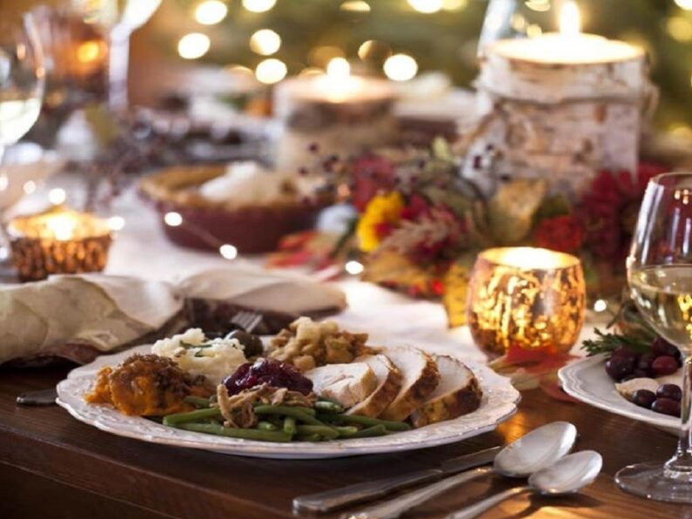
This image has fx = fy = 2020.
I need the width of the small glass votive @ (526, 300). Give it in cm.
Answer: 9
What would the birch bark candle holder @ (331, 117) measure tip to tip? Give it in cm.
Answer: 12
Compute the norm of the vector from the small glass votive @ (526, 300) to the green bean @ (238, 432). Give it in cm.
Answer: 32
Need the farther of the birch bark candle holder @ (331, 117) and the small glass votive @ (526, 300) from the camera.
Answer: birch bark candle holder
